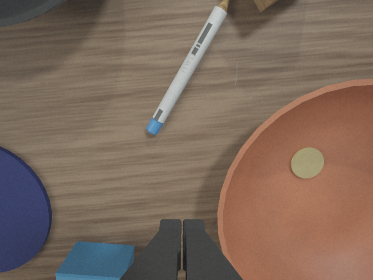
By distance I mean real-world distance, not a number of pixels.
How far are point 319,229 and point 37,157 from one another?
20.0cm

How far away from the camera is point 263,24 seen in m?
0.159

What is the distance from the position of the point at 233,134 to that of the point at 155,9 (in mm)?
90

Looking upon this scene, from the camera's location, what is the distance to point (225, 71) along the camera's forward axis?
16.6 centimetres

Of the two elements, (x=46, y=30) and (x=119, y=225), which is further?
(x=119, y=225)

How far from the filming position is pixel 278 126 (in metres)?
0.152

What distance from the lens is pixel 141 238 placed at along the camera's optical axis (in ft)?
0.639

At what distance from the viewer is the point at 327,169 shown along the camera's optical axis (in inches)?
6.93

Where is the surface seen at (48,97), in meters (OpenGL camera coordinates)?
(-0.088, 0.027, -0.171)

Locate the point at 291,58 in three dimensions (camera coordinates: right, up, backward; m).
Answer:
(0.064, 0.050, -0.163)

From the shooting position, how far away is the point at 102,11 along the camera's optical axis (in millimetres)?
158

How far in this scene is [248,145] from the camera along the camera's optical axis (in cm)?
13.9

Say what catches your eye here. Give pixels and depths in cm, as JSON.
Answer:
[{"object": "pen", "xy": [188, 66], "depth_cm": 15.7}, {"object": "coin", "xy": [307, 162], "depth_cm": 17.3}, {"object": "block", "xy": [96, 262], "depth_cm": 17.5}, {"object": "bowl", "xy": [297, 210], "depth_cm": 18.3}]

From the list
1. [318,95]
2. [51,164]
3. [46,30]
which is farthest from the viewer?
[51,164]

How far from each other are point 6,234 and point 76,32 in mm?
148

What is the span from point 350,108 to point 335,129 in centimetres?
1.9

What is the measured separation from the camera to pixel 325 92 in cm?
13.2

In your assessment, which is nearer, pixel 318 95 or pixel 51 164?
pixel 318 95
